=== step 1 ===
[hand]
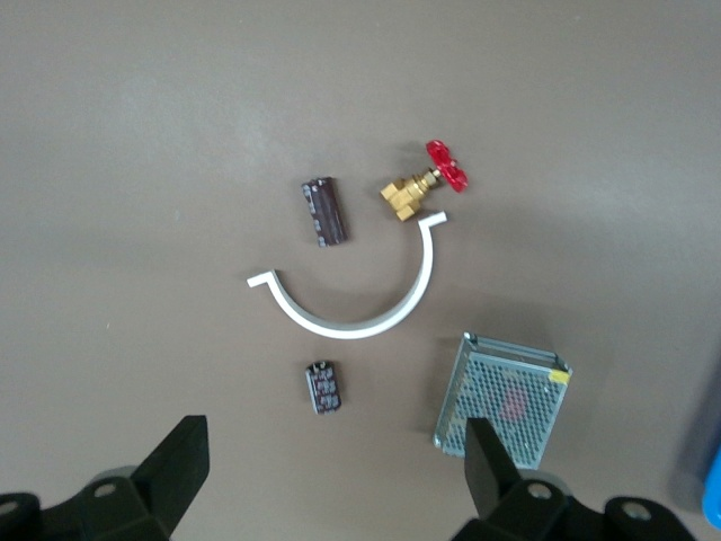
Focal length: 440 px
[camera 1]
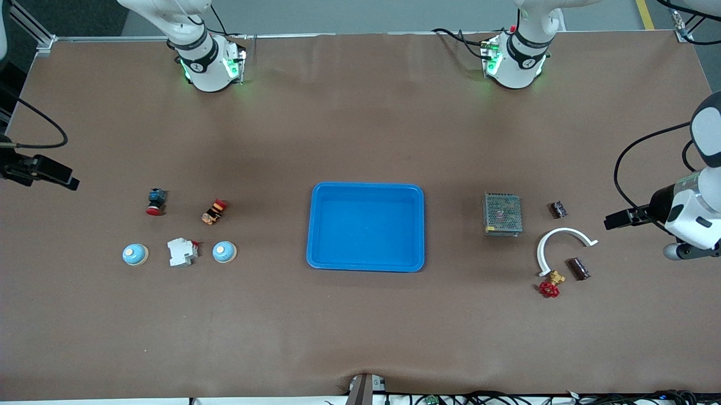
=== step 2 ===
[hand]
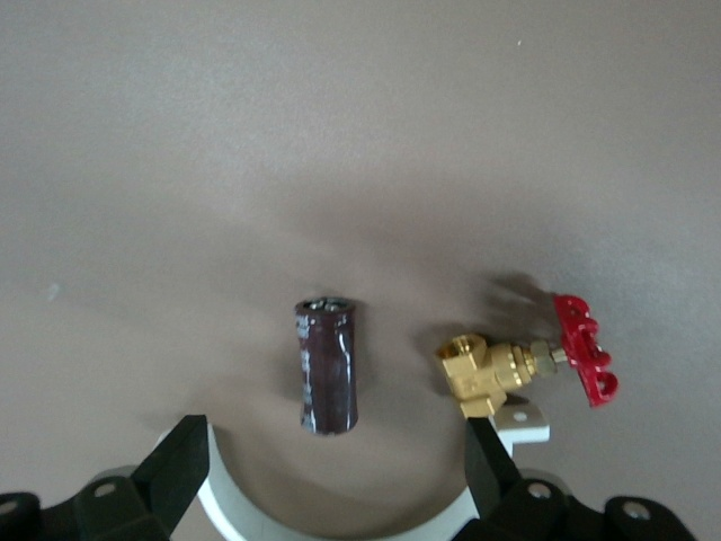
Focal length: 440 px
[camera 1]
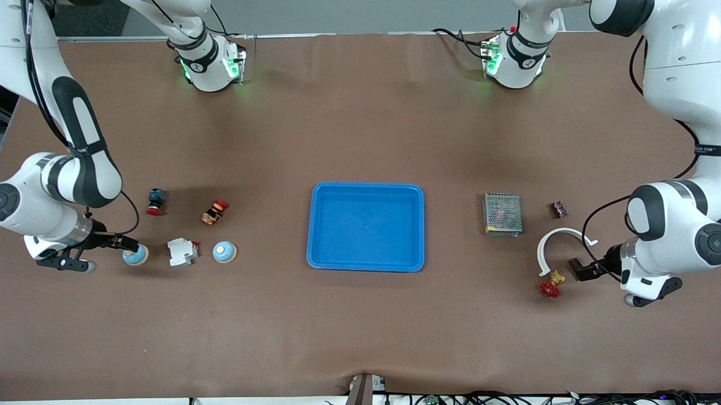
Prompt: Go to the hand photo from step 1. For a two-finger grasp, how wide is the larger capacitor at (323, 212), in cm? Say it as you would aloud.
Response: Three centimetres

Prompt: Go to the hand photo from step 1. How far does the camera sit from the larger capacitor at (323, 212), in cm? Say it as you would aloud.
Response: Forty centimetres

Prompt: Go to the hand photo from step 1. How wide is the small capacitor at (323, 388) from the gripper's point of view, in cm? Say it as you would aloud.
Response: Three centimetres

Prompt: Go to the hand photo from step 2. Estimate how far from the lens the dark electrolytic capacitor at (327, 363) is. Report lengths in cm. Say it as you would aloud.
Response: Twenty centimetres

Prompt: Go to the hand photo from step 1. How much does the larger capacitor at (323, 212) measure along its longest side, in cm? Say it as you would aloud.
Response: Six centimetres

